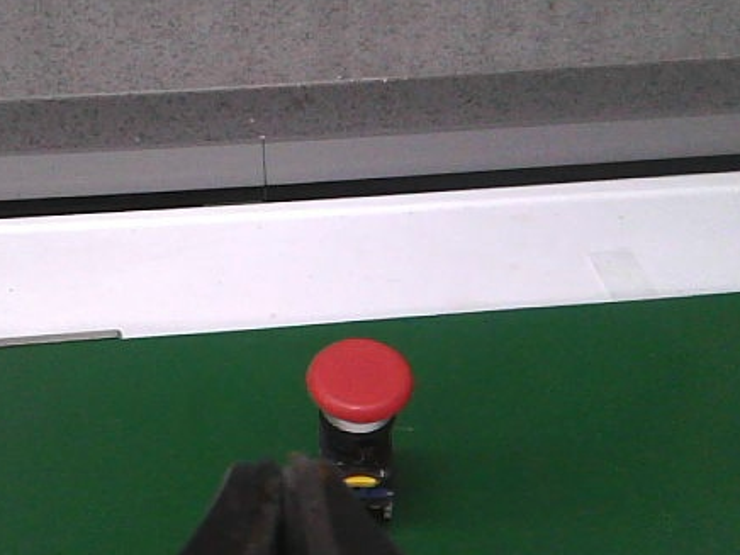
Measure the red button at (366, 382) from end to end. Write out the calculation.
Real span ≈ 3.8 cm
Edges: (310, 368), (410, 393)
Span in the image = sqrt((410 - 310)^2 + (393 - 368)^2) = 103 px
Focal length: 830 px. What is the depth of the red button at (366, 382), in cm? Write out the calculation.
Distance = focal length * real span / span in the image = 830 * 3.8 / 103 = 30.6 cm
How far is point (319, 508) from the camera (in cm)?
10.0
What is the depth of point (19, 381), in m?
0.406
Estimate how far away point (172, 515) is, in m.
0.351
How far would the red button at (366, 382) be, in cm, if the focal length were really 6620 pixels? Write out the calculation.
Distance = focal length * real span / span in the image = 6620 * 3.8 / 103 = 244.2 cm
